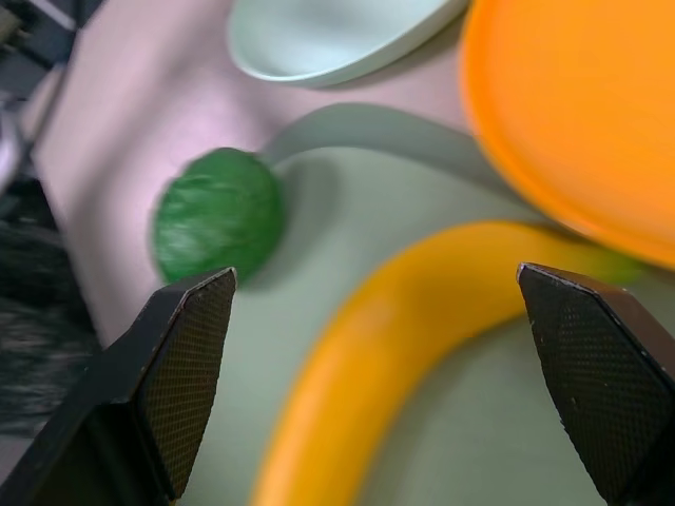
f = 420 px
Which is further off, the spot at pixel (262, 233) or the spot at pixel (312, 361)?
the spot at pixel (262, 233)
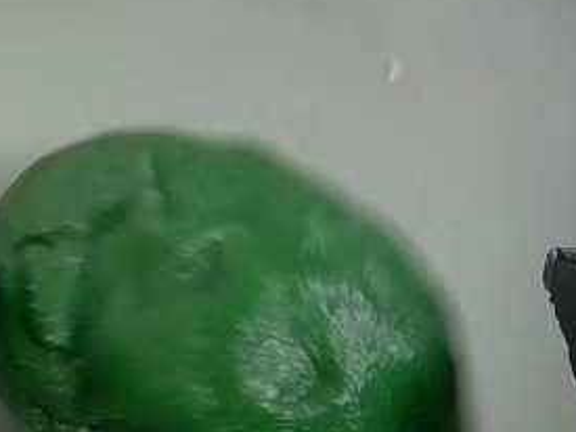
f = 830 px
Which is further off, the spot at pixel (355, 135) or the spot at pixel (187, 305)?
the spot at pixel (355, 135)
